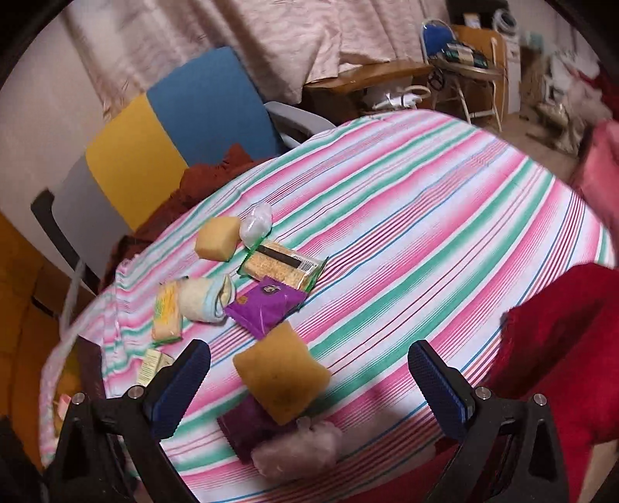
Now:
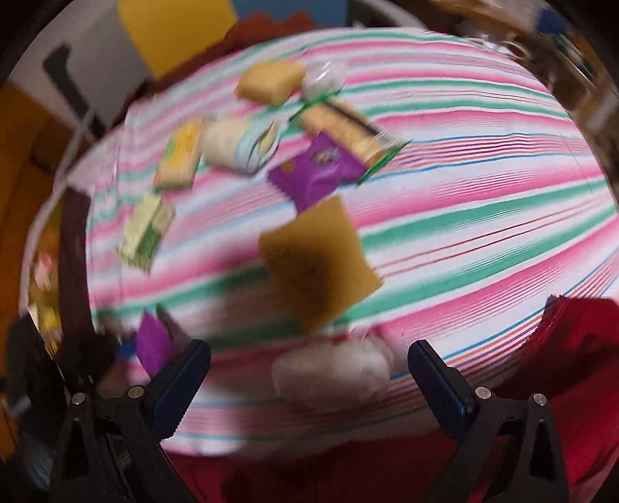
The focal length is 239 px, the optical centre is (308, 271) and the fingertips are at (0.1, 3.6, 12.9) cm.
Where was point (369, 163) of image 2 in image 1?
[301, 289]
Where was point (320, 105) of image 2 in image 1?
[256, 253]
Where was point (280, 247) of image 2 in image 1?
[249, 361]
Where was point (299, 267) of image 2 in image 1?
[266, 376]
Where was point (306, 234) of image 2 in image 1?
[267, 351]
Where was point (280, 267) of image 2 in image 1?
[252, 378]
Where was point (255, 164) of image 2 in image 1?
[222, 313]
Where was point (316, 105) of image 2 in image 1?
[254, 253]
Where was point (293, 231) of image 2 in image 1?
[256, 349]
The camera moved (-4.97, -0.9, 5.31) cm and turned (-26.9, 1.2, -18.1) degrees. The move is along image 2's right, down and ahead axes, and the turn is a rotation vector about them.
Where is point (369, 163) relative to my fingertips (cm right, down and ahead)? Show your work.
Same point in image 1: (301, 289)
Lens distortion: too large to triangulate
Depth by eye ≈ 16.7 cm
Right of the camera ≈ 4.7 cm
Down from the camera ≈ -8.3 cm
Offset = (right, down, depth) − fingertips = (4.7, -8.3, 16.7) − (0.1, 3.6, 12.9) = (4.6, -11.9, 3.8) cm
Between the fingers? no
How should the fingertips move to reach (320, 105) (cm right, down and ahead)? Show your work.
Same point in image 1: (256, 253)
Lens distortion: large, but it has little effect on this depth
Without the rotation = (256, 253) rotated by (26.9, -1.2, 18.1) degrees = (270, 107)
Disparity in x = 270 − 320 = -50 px
Pixels from centre = 270 − 308 = -38 px
Depth = (focal length × move right − pixels from centre × move ahead) / disparity = (239 × (-4.97) − (-38) × 5.31) / (-50) = (-1187.83 − (-201.78)) / (-50) = -986.05 / (-50) = 19.7 cm
Right of the camera ≈ 1.2 cm
Down from the camera ≈ -16.6 cm
Offset = (right, down, depth) − fingertips = (1.2, -16.6, 19.7) − (0.1, 3.6, 12.9) = (1.1, -20.2, 6.8) cm
Between the fingers? no
